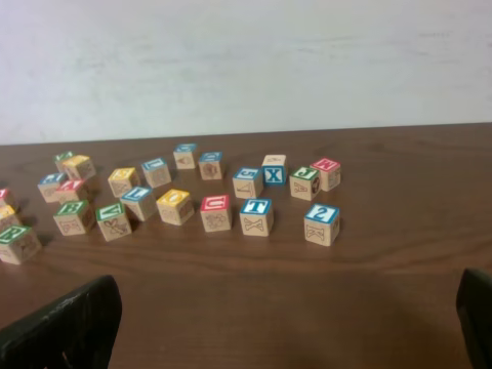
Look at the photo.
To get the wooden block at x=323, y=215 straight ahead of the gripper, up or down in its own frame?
For pointing at the wooden block at x=323, y=215, the required vertical shift in the gripper's frame is down.
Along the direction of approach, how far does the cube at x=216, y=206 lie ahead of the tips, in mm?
The forward distance from the fingertips along the gripper's axis to the cube at x=216, y=206 is 259 millimetres.
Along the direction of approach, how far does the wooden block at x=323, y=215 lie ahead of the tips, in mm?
The forward distance from the fingertips along the gripper's axis to the wooden block at x=323, y=215 is 230 millimetres.
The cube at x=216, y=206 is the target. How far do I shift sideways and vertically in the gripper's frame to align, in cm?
To line the gripper up with the cube at x=216, y=206 in its own frame, it should move 7.6 centimetres left and 10.9 centimetres down.
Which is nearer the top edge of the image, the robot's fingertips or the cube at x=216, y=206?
The cube at x=216, y=206 is closer to the top edge than the robot's fingertips.
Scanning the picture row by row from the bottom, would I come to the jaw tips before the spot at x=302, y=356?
No.
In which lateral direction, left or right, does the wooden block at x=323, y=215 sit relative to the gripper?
Relative to the end effector, the wooden block at x=323, y=215 falls on the right.
